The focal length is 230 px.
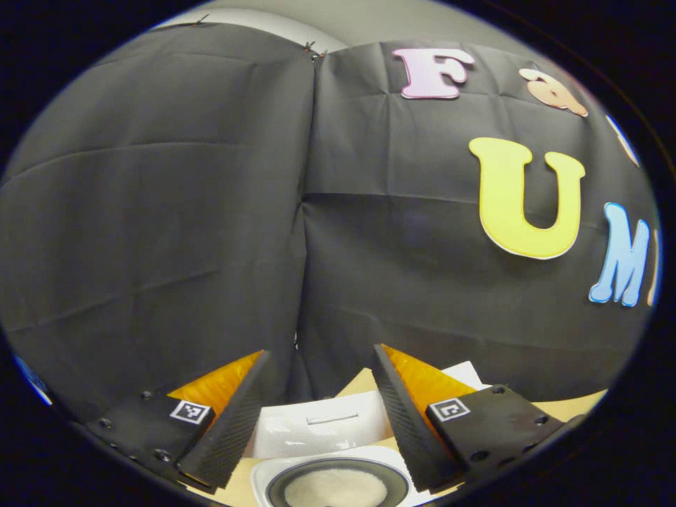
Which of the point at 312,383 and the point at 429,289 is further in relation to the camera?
the point at 312,383

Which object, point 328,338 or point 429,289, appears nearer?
point 429,289

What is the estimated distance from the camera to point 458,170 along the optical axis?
487mm

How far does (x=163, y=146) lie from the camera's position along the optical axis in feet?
1.18

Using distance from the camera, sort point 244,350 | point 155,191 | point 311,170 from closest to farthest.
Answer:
point 155,191 < point 244,350 < point 311,170

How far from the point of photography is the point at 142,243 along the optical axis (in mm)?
378

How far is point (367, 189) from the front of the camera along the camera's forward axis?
2.051 feet

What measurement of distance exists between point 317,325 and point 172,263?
1.842 feet

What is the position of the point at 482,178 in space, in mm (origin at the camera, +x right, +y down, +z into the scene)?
(372, -216, 456)

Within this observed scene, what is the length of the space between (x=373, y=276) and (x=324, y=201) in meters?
0.30

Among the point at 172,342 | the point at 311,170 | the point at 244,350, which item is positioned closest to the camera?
the point at 172,342

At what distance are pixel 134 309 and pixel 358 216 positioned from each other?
0.69 meters

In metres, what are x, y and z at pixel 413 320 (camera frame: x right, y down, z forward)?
(0.226, 0.222, 0.609)

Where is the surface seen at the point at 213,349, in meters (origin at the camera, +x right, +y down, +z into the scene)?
(-0.367, 0.328, 0.540)

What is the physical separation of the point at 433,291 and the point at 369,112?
0.64 m

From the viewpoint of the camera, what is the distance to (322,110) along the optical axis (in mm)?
635

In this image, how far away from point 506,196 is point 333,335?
0.75 metres

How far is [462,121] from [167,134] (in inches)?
30.15

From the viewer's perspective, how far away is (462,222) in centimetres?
50.9

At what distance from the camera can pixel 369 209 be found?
63.2cm

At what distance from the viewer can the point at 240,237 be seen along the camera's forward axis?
0.57m

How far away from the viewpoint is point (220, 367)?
0.56m

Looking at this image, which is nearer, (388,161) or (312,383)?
(388,161)
